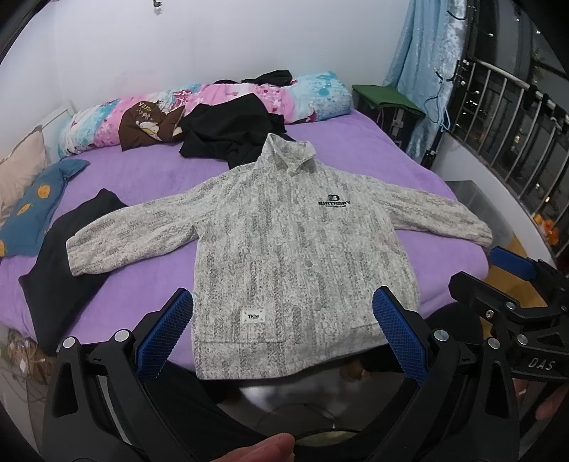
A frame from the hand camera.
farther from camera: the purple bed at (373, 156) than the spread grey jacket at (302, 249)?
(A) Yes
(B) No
(A) Yes
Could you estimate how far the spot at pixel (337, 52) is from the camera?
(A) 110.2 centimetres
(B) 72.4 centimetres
(A) 110.2 centimetres
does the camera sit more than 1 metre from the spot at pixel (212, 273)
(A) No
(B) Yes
(A) No
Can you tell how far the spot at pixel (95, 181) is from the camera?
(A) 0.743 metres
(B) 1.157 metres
(A) 0.743 metres
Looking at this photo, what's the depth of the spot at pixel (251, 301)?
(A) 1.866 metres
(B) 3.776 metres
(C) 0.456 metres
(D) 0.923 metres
(C) 0.456 metres
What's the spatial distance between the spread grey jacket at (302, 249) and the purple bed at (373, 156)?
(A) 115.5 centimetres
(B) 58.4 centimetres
(B) 58.4 centimetres
